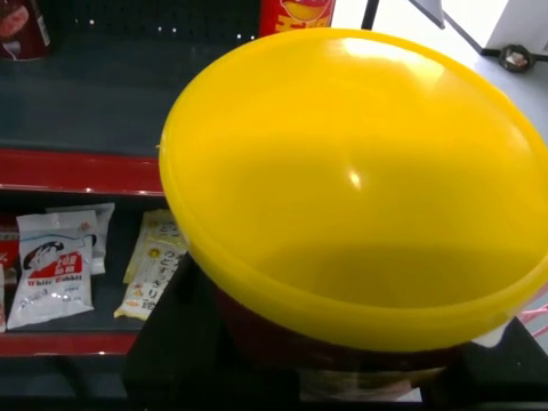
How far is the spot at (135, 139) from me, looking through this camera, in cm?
It's about 39.5 centimeters away.
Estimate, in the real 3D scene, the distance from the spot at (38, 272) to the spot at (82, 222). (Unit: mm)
Roughly 122 millimeters in a straight line.
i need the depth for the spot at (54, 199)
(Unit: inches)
Roughly 32.6 inches from the viewpoint.
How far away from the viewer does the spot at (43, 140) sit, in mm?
381 millimeters or so.
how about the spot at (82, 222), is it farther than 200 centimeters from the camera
no
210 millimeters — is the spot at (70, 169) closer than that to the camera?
no
